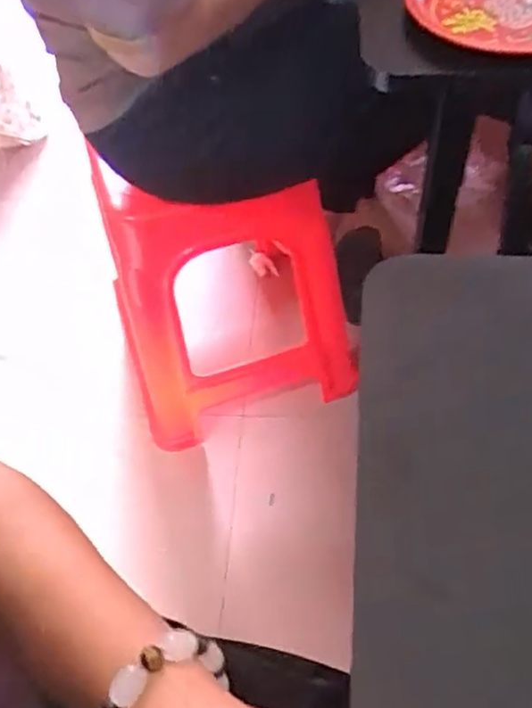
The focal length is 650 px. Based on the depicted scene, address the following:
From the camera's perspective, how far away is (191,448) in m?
1.110

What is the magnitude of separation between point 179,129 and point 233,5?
148 millimetres

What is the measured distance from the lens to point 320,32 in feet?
2.109

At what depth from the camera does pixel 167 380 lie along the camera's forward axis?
1.043m

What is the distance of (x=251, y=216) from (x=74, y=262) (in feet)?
3.341

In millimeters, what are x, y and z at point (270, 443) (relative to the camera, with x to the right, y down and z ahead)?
(9, 156, 1105)

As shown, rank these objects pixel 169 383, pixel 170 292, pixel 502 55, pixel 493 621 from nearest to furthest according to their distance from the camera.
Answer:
pixel 493 621, pixel 502 55, pixel 170 292, pixel 169 383

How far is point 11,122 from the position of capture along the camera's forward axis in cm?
154.1

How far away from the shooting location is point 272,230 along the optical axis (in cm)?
86.7

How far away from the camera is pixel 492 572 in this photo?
14.29 inches

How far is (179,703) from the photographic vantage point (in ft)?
0.668

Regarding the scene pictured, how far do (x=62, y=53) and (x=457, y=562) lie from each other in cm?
61.2

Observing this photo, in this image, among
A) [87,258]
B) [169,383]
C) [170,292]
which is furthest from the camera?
[87,258]

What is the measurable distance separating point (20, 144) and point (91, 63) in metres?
1.039

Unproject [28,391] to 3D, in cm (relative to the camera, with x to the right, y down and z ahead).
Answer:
(-59.5, 9.7, 166.6)

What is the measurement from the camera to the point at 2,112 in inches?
59.62

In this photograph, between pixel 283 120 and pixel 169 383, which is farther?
pixel 169 383

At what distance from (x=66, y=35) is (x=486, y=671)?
0.652 m

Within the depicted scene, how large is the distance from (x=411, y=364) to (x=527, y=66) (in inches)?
11.82

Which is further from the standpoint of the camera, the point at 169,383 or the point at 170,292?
the point at 169,383

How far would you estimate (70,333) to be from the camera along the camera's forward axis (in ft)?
5.475

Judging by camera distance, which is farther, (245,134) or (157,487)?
(157,487)

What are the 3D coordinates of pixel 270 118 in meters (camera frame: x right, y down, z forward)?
(0.006, -0.250, 0.710)
